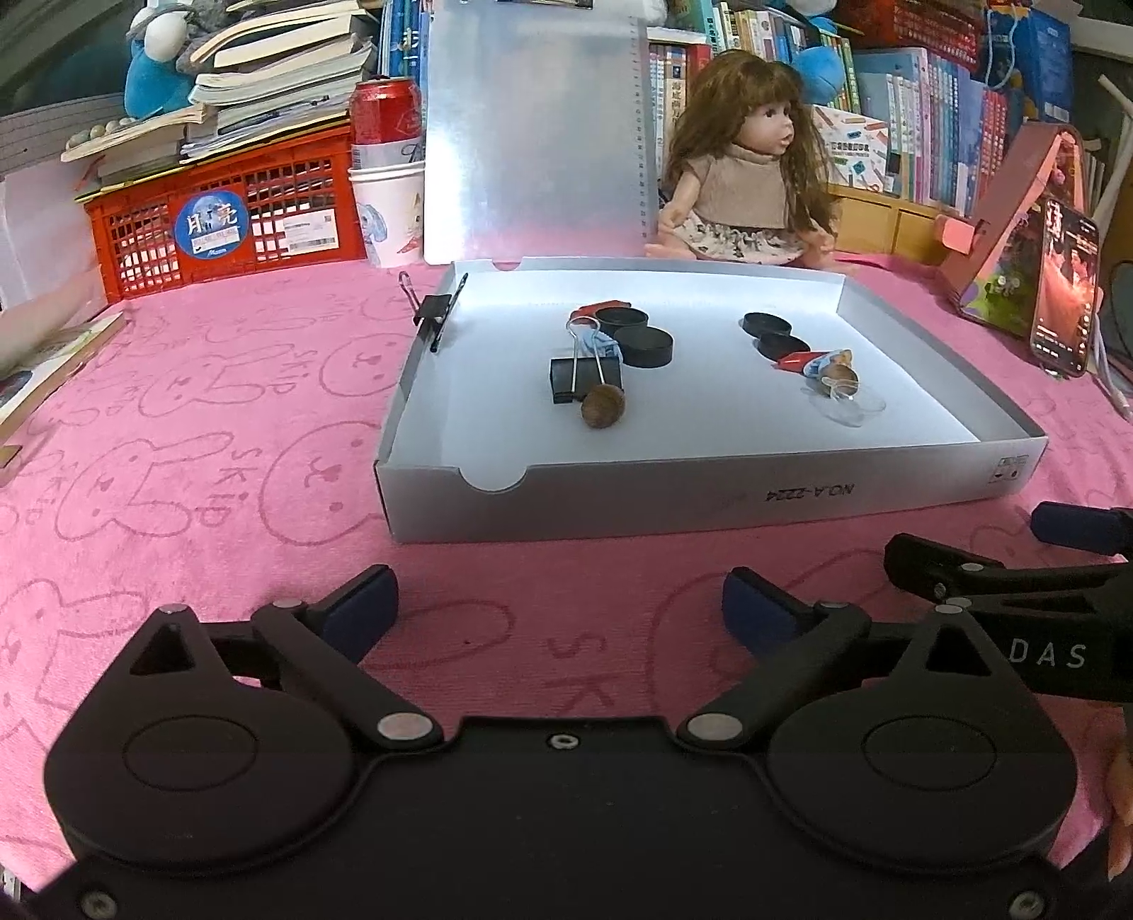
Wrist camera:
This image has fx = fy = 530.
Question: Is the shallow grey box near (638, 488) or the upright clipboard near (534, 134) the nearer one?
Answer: the shallow grey box

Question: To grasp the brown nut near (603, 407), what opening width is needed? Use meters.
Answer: around 0.019 meters

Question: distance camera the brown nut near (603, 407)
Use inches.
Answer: around 8.9 inches

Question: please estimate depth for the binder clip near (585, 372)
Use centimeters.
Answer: around 24.8 centimeters

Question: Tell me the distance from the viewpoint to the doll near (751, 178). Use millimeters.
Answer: around 447 millimeters

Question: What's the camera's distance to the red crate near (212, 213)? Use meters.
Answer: around 0.447 meters

